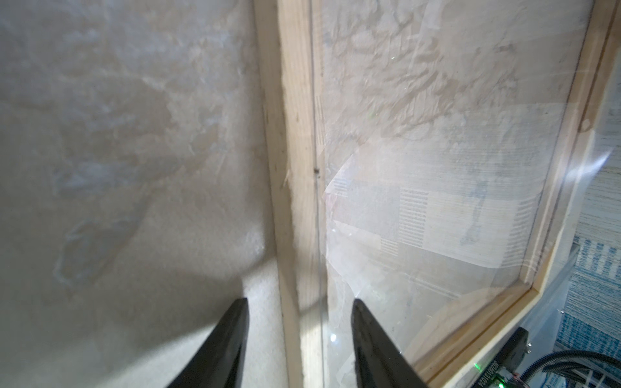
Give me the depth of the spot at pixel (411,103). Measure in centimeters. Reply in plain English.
The depth of the spot at pixel (411,103) is 11.8 centimeters.

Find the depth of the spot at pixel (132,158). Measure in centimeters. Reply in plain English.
The depth of the spot at pixel (132,158) is 6.8 centimeters.

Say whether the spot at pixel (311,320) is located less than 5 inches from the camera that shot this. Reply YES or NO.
YES

